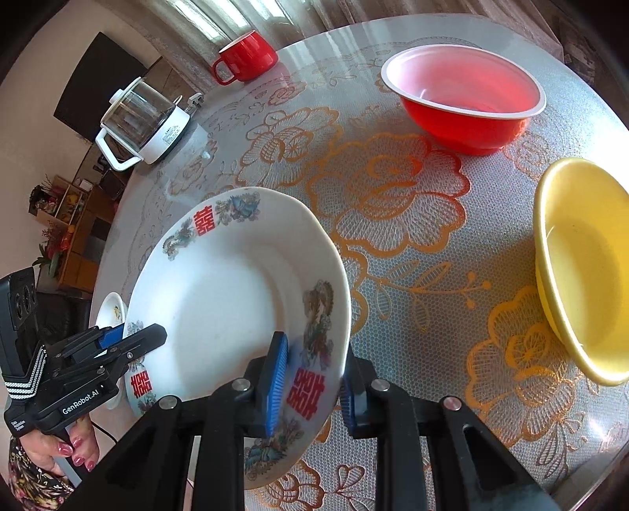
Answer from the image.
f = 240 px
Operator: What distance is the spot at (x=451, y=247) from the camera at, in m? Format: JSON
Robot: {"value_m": 0.119}
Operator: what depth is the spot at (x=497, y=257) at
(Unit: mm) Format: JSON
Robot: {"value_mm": 105}
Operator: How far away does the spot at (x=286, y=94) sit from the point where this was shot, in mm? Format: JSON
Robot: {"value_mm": 249}
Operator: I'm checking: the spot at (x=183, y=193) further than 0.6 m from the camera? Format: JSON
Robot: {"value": false}
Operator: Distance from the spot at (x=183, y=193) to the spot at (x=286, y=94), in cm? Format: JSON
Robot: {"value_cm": 18.6}
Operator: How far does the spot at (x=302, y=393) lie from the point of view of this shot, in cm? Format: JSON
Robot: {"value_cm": 9.7}
